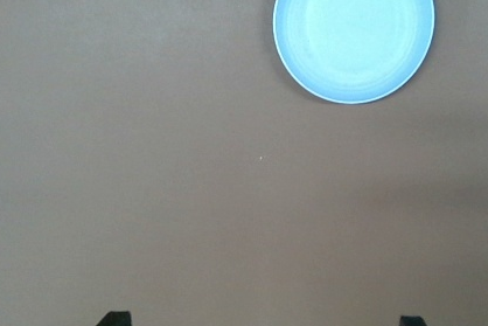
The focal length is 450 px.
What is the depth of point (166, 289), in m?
0.689
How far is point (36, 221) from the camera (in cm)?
67.4
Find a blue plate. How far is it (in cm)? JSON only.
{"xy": [354, 19], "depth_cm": 57.5}
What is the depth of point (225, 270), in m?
0.676
